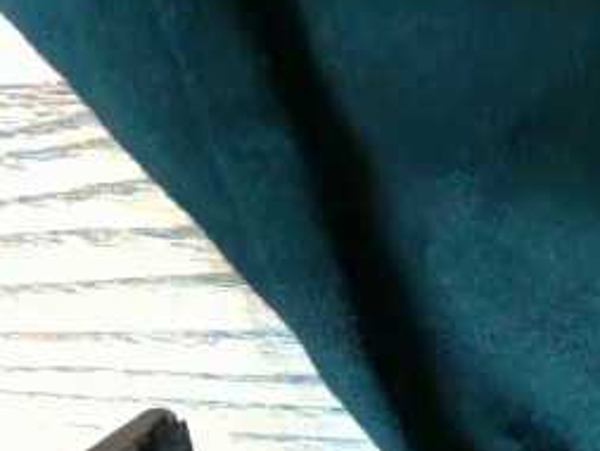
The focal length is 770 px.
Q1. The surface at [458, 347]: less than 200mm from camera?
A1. yes

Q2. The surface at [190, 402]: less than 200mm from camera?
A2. yes

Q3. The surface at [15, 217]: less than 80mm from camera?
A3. no

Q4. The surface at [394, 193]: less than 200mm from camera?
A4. yes

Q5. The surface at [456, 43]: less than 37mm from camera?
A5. no

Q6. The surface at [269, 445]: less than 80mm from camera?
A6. no

